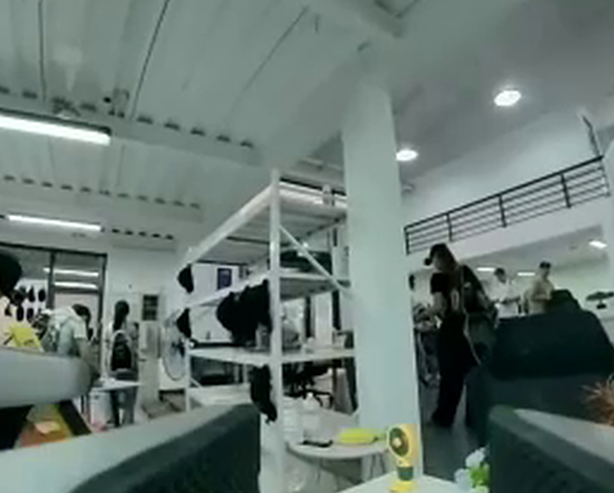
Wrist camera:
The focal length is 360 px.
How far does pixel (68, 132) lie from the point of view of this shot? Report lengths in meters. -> About 2.363 meters.
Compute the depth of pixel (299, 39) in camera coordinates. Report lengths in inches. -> About 82.5 inches.
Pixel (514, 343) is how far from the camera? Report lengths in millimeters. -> About 918 millimeters.
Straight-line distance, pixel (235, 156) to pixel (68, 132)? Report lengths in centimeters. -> About 142.8 centimeters.
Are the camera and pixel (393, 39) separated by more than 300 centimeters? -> Nope.
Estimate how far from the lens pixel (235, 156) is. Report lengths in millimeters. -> About 3325 millimeters.
